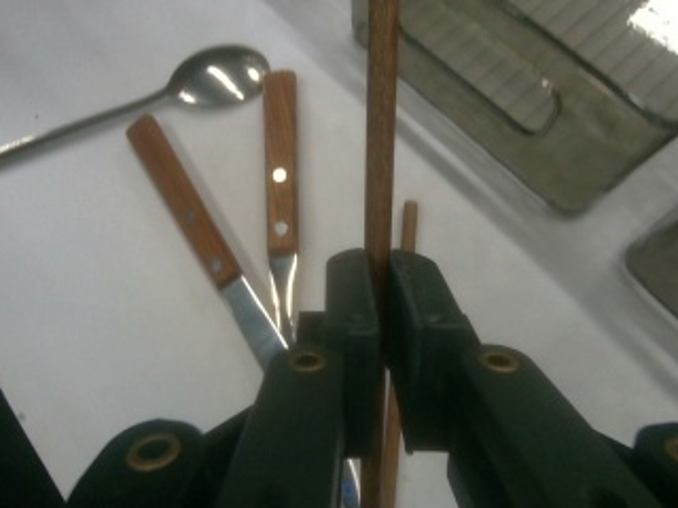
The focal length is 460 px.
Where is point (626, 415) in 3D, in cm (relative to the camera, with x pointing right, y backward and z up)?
(11.3, -18.1, -6.4)

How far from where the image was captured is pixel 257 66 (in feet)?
0.791

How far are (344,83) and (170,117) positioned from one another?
9.1 centimetres

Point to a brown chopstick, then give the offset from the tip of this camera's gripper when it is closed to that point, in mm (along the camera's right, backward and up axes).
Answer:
[380,128], offset (-1, 29, 29)

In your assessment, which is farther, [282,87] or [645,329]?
[282,87]

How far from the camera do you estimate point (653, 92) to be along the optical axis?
137 mm

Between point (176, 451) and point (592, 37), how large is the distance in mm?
162

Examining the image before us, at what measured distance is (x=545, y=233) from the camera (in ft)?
0.675

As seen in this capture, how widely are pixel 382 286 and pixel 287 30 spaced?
20.9 cm

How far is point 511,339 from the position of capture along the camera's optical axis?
0.193m

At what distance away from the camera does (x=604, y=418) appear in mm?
182

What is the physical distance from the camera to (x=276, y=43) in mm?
246

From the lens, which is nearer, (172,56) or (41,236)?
(41,236)

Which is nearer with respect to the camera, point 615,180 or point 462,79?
point 615,180

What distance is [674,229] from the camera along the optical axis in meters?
0.166

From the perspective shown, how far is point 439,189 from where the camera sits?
21.5cm

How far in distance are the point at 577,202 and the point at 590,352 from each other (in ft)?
0.205

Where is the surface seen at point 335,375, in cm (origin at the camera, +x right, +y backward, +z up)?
(0.0, -6.5, -1.7)
